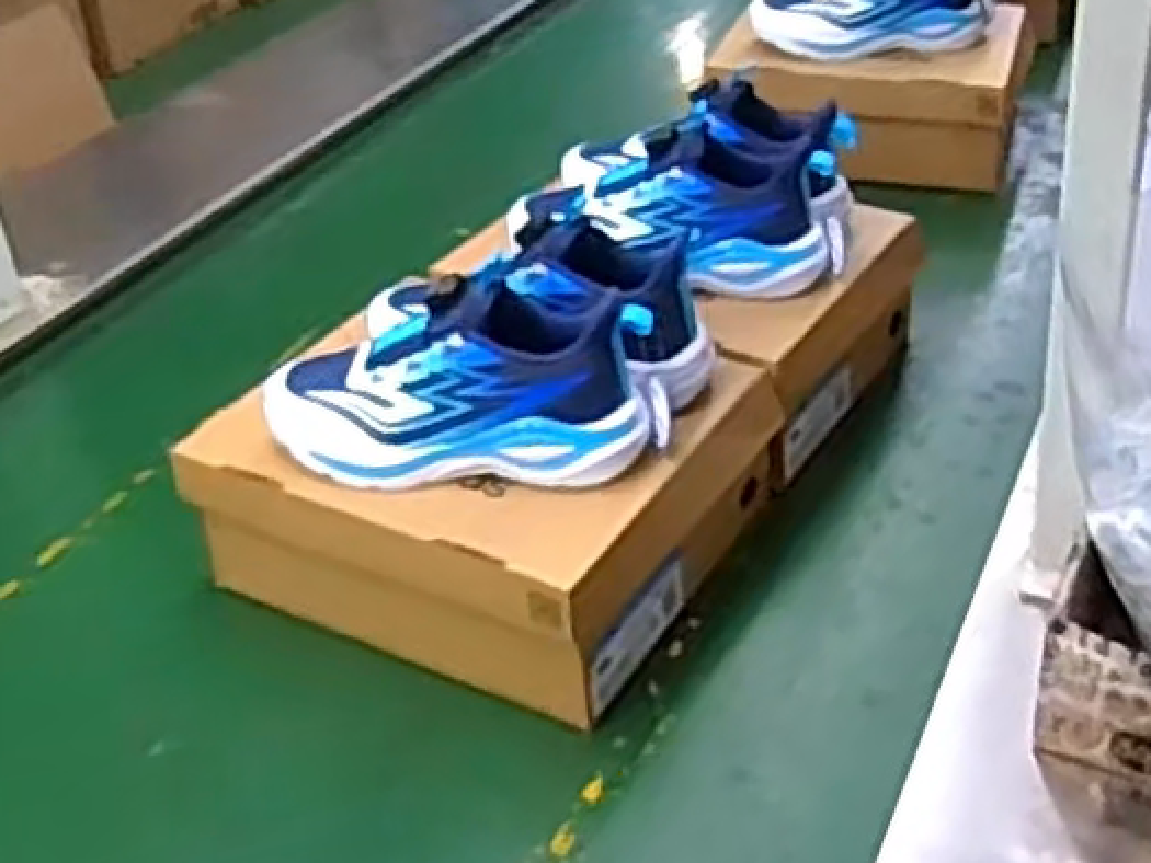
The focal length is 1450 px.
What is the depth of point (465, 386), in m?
0.835
